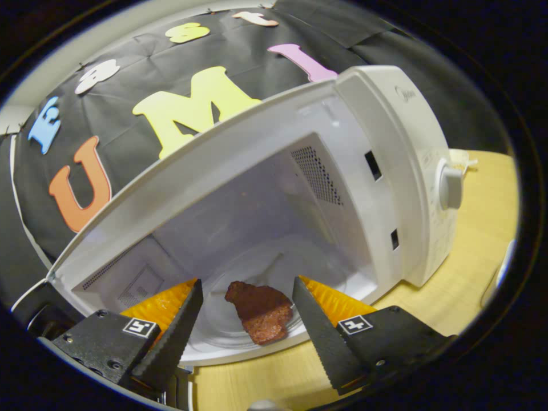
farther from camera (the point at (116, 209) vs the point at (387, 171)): point at (387, 171)
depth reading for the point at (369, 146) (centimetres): 11.2
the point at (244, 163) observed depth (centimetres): 8.6
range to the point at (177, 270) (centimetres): 36.3
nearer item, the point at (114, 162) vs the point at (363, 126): point at (363, 126)
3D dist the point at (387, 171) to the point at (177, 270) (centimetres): 44.7
